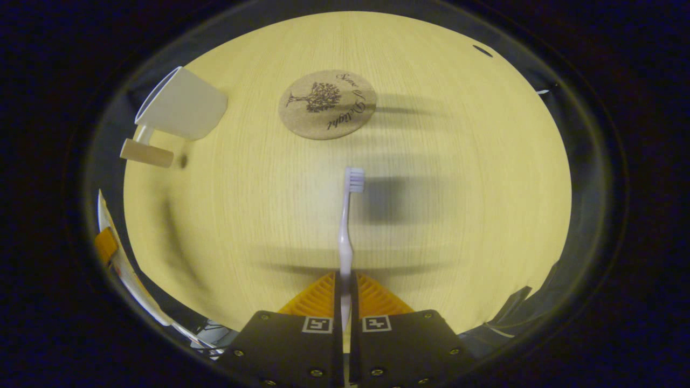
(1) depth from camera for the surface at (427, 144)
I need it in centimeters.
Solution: Around 12.9 cm
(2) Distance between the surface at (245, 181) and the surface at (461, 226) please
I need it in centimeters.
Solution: Around 19.7 cm
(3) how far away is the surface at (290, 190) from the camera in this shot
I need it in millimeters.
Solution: Around 138 mm
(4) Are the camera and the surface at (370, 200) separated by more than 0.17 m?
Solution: No
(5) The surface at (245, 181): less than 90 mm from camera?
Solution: No
